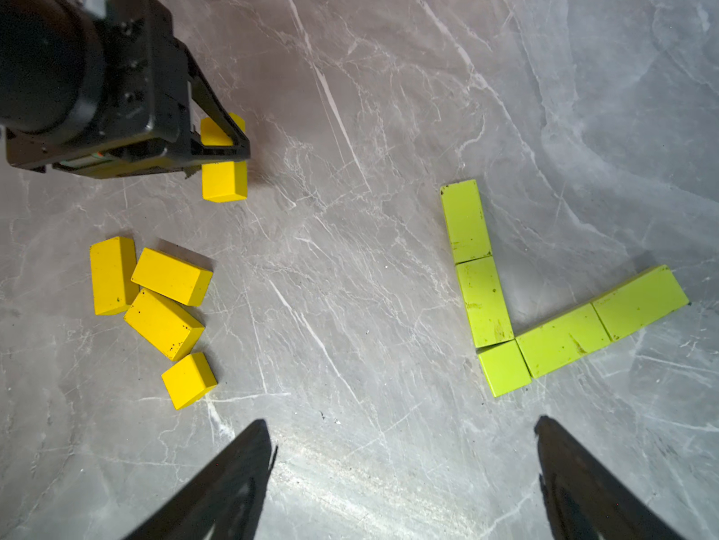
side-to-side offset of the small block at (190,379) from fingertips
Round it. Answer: left by 18 cm
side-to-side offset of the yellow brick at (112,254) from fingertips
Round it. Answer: left by 26 cm
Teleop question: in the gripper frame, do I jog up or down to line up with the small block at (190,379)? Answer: down
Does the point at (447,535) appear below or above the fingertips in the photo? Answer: below
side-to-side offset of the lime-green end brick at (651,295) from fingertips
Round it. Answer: right by 18 cm
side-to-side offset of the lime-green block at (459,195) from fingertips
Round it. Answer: right by 4 cm
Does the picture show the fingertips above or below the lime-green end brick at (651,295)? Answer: below
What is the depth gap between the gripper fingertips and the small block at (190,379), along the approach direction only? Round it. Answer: 12 cm
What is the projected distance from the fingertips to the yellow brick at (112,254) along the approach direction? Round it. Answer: 18 cm
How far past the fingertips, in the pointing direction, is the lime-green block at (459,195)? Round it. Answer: 18 cm
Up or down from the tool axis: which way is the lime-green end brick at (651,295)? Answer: down
